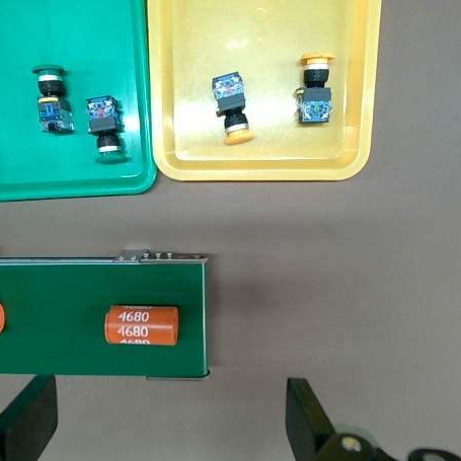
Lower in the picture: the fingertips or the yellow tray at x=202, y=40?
The fingertips.

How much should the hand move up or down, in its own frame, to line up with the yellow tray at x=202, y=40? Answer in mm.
275 mm up.

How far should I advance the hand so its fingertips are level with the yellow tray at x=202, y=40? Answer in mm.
353 mm.

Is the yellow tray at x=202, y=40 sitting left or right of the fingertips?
Right.

